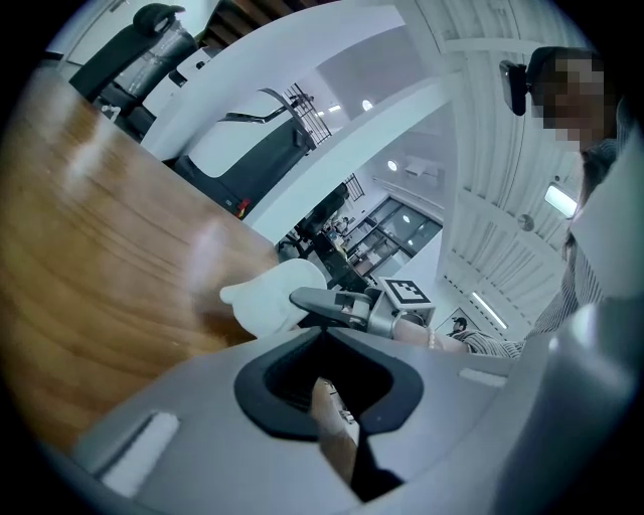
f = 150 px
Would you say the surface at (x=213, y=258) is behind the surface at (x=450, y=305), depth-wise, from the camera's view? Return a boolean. false
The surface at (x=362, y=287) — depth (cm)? 118.6
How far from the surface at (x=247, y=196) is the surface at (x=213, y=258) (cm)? 103.8
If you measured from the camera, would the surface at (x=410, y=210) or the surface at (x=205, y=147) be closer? surface at (x=205, y=147)
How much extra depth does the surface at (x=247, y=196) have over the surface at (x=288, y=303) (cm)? 88.6
